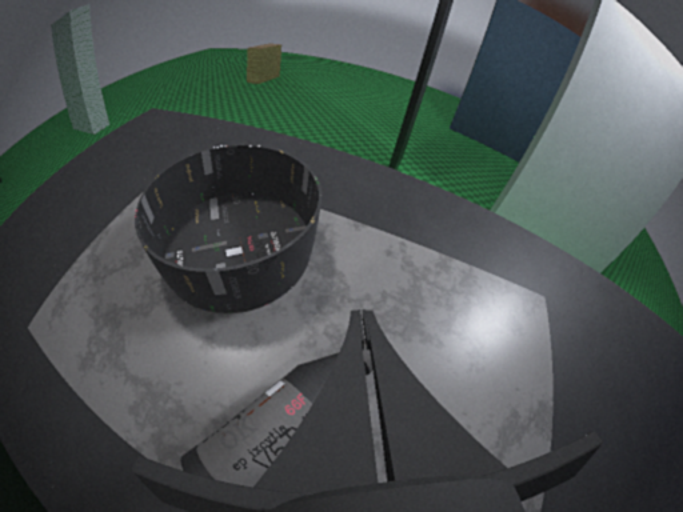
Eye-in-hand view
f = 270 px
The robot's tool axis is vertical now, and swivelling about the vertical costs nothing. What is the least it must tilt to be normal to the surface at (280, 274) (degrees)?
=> 88
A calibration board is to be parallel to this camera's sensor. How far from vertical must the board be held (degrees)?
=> 50
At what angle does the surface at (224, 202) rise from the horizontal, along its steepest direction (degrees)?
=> 2
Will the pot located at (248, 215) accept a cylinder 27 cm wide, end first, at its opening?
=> No.
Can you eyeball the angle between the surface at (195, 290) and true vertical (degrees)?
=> 2
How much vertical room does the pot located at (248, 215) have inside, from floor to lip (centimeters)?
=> 7
